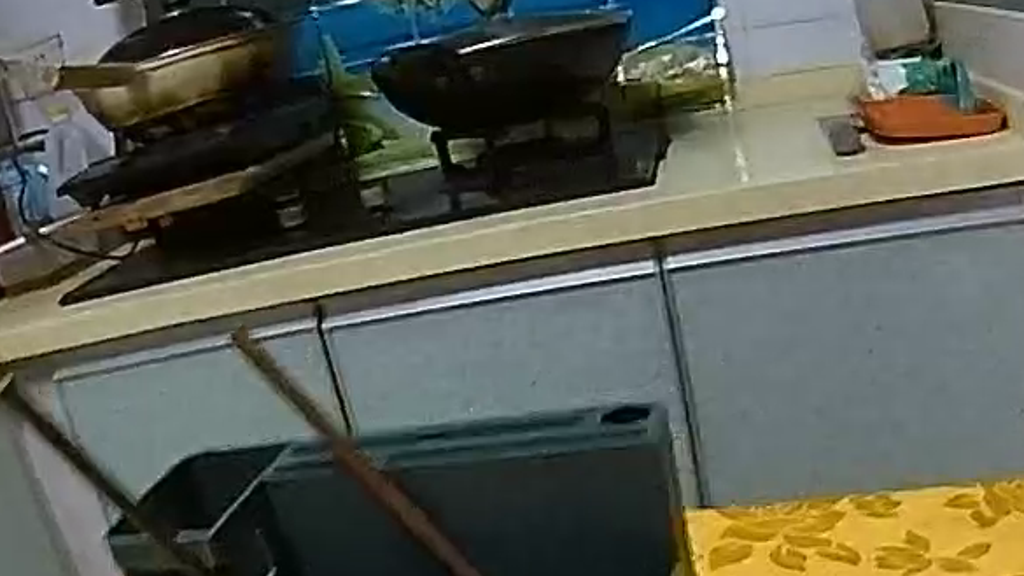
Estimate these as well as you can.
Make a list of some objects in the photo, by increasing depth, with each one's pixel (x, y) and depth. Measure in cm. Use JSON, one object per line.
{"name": "black wok", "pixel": [497, 74], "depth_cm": 112.7}
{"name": "black gas stove", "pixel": [592, 151], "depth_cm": 127.5}

